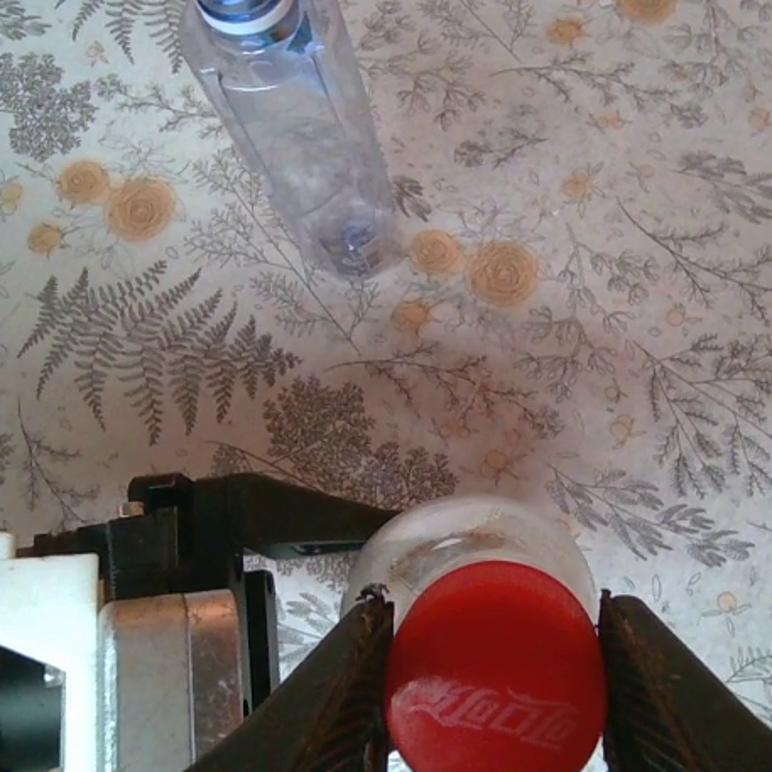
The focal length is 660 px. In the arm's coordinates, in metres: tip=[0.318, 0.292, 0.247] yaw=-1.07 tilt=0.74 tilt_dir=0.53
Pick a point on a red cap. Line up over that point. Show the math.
Red cap: at (497, 685)
Spot straight below the gripper: (496, 631)
Offset right in the picture: about 0.000 m
Offset up in the picture: about -0.006 m
Picture right, in the arm's axes = (cos(yaw), sin(yaw)) = (cos(-1.07), sin(-1.07)) = (0.480, -0.877)
Picture up, in the arm's axes = (-sin(yaw), cos(yaw)) = (0.877, 0.480)
Move = offset right * picture right + offset up * picture up = 0.000 * (0.480, -0.877) + (-0.006) * (0.877, 0.480) = (-0.005, -0.003) m
Goal = tip + move = (0.318, 0.292) + (-0.005, -0.003) = (0.313, 0.289) m
Distance to move = sqrt((-0.005)^2 + (-0.003)^2) = 0.006 m
Lined up before moving (within 0.02 m)? 0.006 < 0.02, so yes
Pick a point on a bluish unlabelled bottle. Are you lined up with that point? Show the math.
Bluish unlabelled bottle: at (296, 119)
Spot straight below the gripper: (496, 631)
Offset right in the picture: about -0.071 m
Offset up in the picture: about 0.171 m
Picture right, in the arm's axes = (cos(yaw), sin(yaw)) = (cos(-1.07), sin(-1.07)) = (0.480, -0.877)
Picture up, in the arm's axes = (-sin(yaw), cos(yaw)) = (0.877, 0.480)
Move = offset right * picture right + offset up * picture up = -0.071 * (0.480, -0.877) + 0.171 * (0.877, 0.480) = (0.116, 0.144) m
Goal = tip + move = (0.318, 0.292) + (0.116, 0.144) = (0.434, 0.436) m
Distance to move = sqrt(0.116^2 + 0.144^2) = 0.185 m
Lined up (within 0.02 m)? 0.185 >= 0.02, so no
